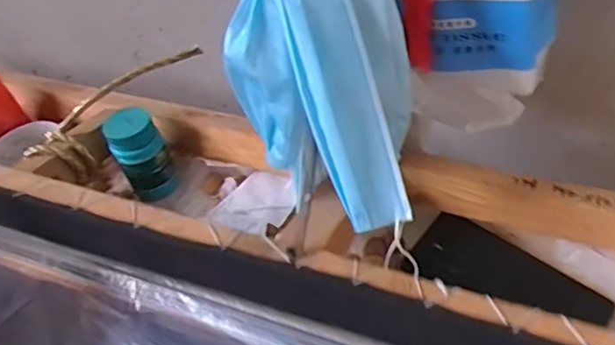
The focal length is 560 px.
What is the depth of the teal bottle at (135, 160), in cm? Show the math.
Edge pixels: (116, 111), (167, 197)
True size ≈ 9.9 cm
Size in the image = sqrt((167 - 116)^2 + (197 - 111)^2) = 100 px
Depth = focal length * true size / size in the image = 560 * 9.9 / 100 = 55.4 cm
